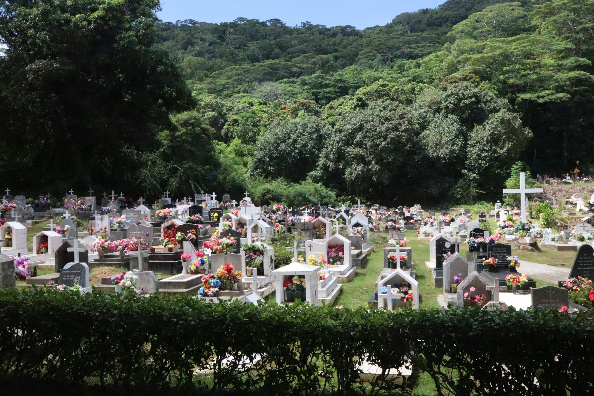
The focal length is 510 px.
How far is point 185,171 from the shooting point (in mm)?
31375

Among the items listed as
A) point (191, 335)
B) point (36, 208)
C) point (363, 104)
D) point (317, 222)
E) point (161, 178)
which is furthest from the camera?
point (363, 104)

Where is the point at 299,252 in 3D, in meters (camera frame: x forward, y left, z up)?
(13.26, -0.07, -1.42)

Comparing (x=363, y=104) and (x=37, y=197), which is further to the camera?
(x=363, y=104)

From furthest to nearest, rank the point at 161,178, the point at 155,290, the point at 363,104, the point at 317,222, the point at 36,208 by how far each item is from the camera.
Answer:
the point at 363,104, the point at 161,178, the point at 36,208, the point at 317,222, the point at 155,290

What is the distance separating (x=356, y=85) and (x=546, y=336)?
4605 cm

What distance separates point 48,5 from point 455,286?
24.3 metres

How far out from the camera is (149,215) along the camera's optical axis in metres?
22.4

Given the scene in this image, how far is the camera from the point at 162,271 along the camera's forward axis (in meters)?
12.3

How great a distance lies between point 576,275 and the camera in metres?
9.38

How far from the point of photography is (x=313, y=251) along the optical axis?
1295cm

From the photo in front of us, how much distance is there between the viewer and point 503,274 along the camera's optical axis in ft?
36.5

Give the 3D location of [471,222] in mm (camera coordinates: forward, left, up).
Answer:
(20047, -6911, -965)

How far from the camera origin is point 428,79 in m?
45.5

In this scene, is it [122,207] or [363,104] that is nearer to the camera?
[122,207]

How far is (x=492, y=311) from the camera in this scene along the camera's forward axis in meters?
4.74

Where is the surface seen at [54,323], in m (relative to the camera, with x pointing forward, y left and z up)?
(5.00, 2.39, -1.24)

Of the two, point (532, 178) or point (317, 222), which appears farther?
point (532, 178)

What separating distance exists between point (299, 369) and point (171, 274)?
7851mm

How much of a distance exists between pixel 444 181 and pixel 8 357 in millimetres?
32251

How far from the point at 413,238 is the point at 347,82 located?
31.2 meters

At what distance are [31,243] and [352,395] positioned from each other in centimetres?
1431

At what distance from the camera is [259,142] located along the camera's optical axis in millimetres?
36719
